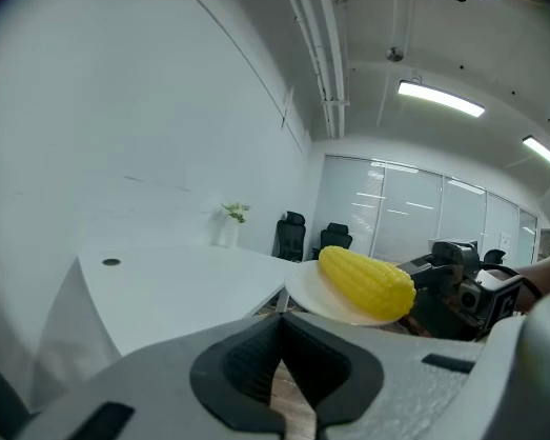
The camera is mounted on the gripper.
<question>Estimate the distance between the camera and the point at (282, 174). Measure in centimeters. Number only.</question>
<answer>202</answer>
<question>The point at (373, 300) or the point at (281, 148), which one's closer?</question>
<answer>point at (373, 300)</answer>
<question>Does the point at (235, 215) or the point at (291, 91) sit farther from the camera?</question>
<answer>point at (291, 91)</answer>
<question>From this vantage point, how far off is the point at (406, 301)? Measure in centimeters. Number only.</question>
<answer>10</answer>
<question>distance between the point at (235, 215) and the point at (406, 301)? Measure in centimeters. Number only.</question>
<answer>106</answer>
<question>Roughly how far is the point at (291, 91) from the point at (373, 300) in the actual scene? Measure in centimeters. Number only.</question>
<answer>247</answer>
